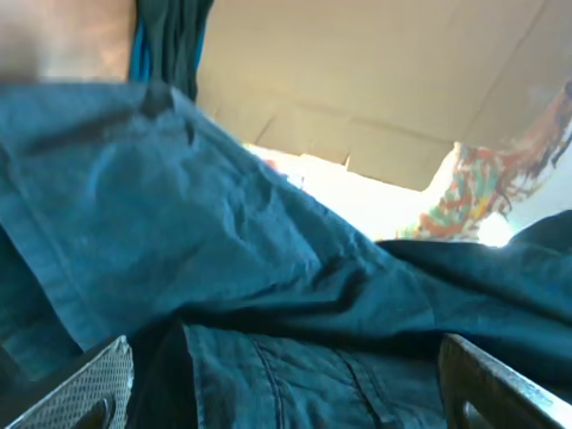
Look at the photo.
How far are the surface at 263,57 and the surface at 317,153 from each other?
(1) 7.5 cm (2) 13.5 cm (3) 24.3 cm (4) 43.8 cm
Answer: 3
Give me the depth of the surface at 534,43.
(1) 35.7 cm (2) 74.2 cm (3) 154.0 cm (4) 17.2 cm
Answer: 2
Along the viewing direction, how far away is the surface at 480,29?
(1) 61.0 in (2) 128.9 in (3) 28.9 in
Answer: 3
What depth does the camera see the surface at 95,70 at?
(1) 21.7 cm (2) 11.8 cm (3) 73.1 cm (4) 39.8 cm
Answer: 4
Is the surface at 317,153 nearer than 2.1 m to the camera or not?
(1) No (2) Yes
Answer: 2
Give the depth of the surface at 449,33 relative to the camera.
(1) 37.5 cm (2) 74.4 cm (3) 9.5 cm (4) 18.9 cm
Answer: 2
